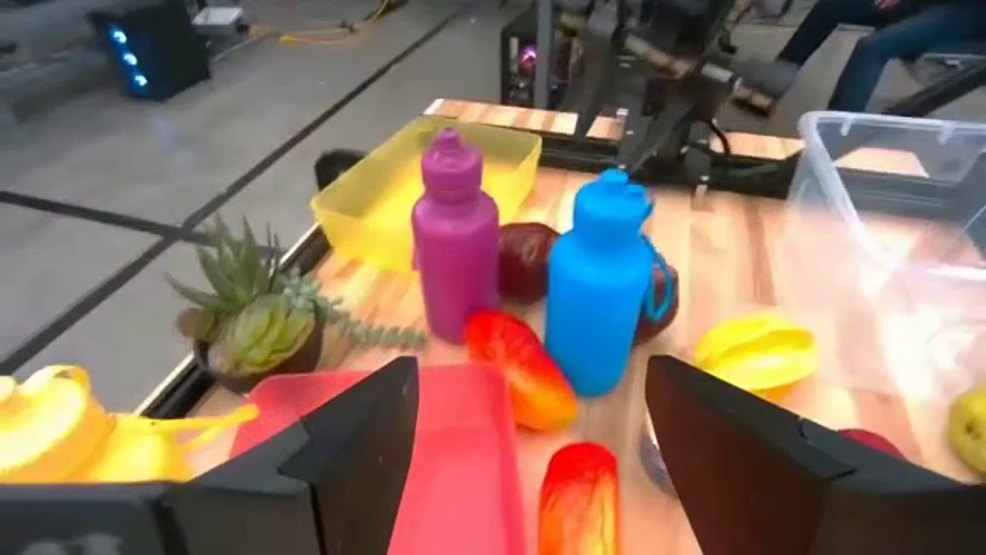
### Can you estimate how wide the purple bottle at 453,216 actually is, in centimeters?
6.6 centimetres

### I want the one farther from the camera, the yellow bottle at 70,444 or the blue bottle at 604,256.
the blue bottle

### camera to the pink tray distance pls
[centimeters]
35.4 centimetres

### Tell me the distance from the viewpoint to the purple bottle at 453,216. [centimeters]
38.8 centimetres

